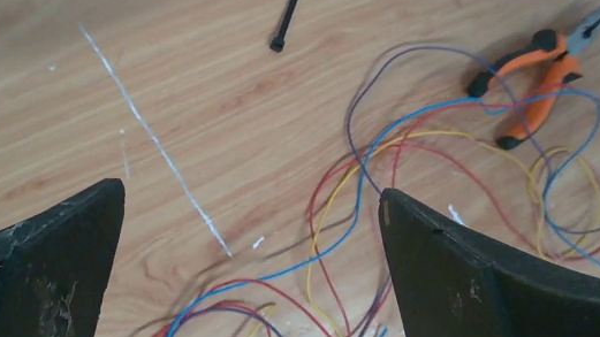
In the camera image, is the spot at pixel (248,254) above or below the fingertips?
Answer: below
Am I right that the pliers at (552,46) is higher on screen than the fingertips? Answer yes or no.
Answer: yes
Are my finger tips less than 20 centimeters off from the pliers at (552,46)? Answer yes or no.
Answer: no
